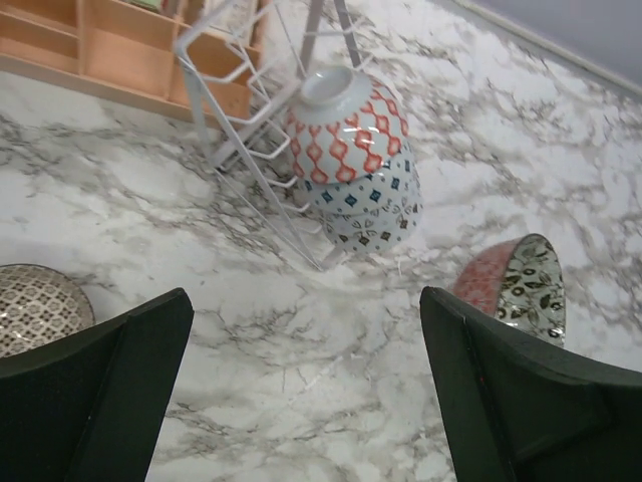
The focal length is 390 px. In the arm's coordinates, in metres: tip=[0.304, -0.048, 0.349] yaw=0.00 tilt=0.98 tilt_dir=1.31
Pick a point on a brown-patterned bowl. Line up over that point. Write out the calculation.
Brown-patterned bowl: pixel (45, 306)
Going straight down, the gripper lands at: (213, 277)
Error right in the picture ≈ -0.165 m
Error up in the picture ≈ -0.027 m
Picture right, in the arm's axes = (cos(yaw), sin(yaw)) = (cos(0.00), sin(0.00)) = (1.000, 0.000)
Picture up, in the arm's axes = (-sin(yaw), cos(yaw)) = (0.000, 1.000)
Move = error right × picture right + error up × picture up = -0.165 × (1.000, 0.000) + (-0.027) × (0.000, 1.000) = (-0.165, -0.027) m
Target = tip + move = (0.304, -0.048) + (-0.165, -0.027) = (0.139, -0.075) m
Distance to move = √((-0.165)² + (-0.027)²) = 0.167 m
Lined up to begin with (within 0.02 m)? 0.167 ≥ 0.02, so no
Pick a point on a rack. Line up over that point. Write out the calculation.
Rack: pixel (273, 80)
Going straight down, the gripper lands at: (213, 277)
Error right in the picture ≈ 0.069 m
Error up in the picture ≈ 0.244 m
Picture right, in the arm's axes = (cos(yaw), sin(yaw)) = (cos(0.00), sin(0.00)) = (1.000, 0.000)
Picture up, in the arm's axes = (-sin(yaw), cos(yaw)) = (0.000, 1.000)
Move = error right × picture right + error up × picture up = 0.069 × (1.000, 0.000) + 0.244 × (0.000, 1.000) = (0.069, 0.244) m
Target = tip + move = (0.304, -0.048) + (0.069, 0.244) = (0.373, 0.196) m
Distance to move = √(0.069² + 0.244²) = 0.254 m
Lined up to begin with (within 0.02 m)? 0.254 ≥ 0.02, so no
